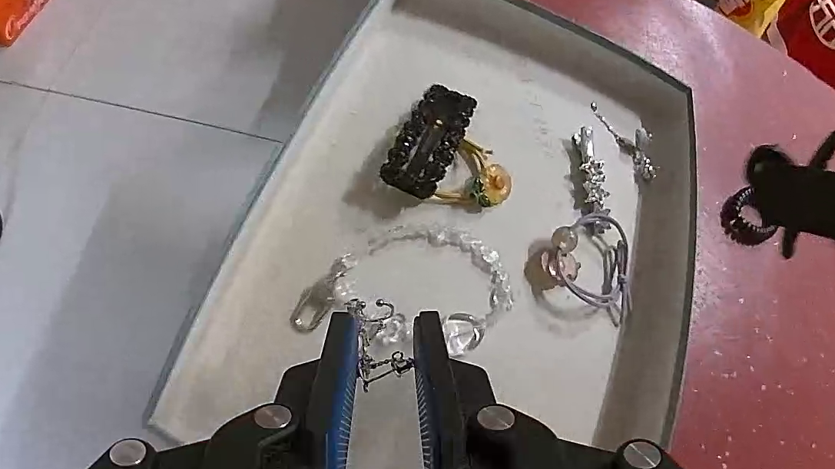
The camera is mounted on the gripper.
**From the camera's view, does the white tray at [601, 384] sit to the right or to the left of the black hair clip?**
right

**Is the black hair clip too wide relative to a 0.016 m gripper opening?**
yes

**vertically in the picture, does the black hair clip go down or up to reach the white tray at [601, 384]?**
down

